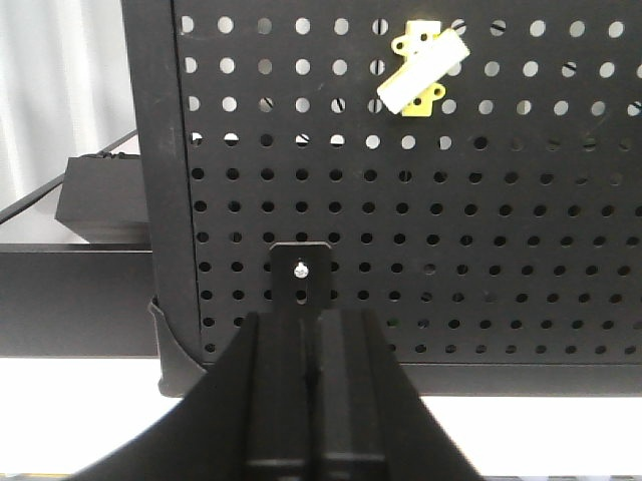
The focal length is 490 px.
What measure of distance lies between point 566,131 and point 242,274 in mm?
161

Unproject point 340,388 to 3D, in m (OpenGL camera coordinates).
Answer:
(0.005, -0.028, -0.081)

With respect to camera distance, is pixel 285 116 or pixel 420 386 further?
pixel 420 386

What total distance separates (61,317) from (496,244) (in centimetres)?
24.2

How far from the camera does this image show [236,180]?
0.737 ft

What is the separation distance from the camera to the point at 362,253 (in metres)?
0.24

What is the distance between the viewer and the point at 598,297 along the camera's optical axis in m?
0.25

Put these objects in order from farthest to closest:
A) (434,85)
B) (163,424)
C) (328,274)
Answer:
(328,274) > (434,85) > (163,424)

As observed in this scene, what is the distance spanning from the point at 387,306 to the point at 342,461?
186mm

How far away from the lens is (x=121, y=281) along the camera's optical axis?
27.9 centimetres

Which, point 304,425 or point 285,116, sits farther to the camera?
point 285,116

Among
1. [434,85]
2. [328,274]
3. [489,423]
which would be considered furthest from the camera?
[489,423]

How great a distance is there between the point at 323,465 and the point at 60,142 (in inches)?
40.83

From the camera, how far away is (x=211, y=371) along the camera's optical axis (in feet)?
0.28

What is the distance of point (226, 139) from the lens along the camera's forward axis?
0.22 meters

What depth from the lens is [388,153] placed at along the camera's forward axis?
0.723ft

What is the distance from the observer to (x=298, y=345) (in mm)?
94

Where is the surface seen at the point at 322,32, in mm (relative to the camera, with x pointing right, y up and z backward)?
(5, 76, -202)

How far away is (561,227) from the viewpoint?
0.766ft

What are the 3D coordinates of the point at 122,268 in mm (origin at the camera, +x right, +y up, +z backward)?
(-104, -27, -276)

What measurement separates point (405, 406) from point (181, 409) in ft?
0.11

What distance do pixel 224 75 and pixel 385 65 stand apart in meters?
0.07

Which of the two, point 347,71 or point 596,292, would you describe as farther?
point 596,292
